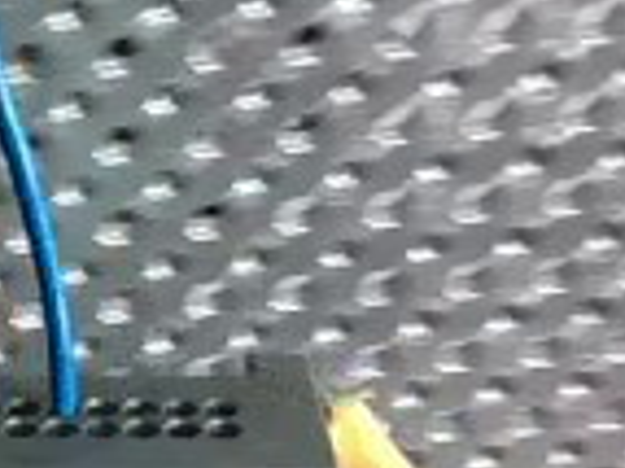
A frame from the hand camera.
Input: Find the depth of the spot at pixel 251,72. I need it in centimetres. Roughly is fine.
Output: Approximately 28 cm.
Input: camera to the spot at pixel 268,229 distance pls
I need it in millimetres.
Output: Approximately 300 mm.
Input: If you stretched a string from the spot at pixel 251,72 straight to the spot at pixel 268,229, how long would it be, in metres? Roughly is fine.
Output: Approximately 0.04 m.
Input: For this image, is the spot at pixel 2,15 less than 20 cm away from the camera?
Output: No.
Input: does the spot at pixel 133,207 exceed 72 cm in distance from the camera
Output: No.
